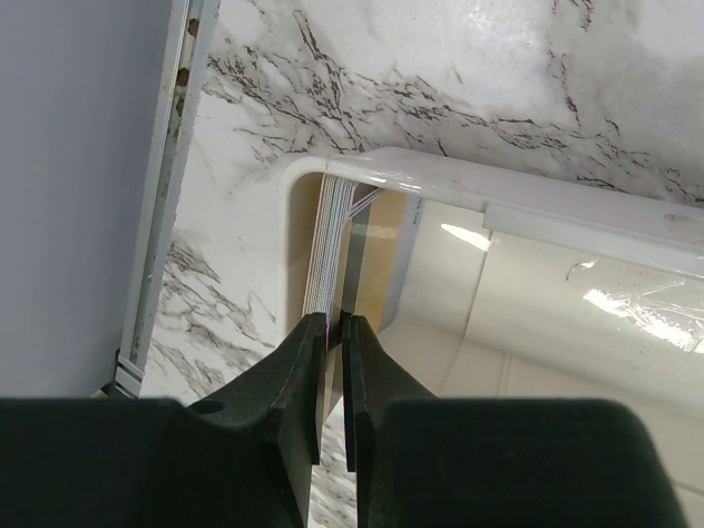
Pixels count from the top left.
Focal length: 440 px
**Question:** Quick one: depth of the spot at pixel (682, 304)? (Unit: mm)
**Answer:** 165 millimeters.

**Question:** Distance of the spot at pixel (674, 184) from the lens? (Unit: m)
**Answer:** 0.153 meters.

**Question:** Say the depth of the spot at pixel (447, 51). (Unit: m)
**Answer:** 0.165 meters.

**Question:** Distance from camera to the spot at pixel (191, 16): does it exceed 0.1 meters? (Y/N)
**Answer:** Y.

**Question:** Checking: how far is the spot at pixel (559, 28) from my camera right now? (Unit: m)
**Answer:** 0.148 meters.

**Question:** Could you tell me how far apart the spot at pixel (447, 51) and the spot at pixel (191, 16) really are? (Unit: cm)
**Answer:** 14.1 centimeters.

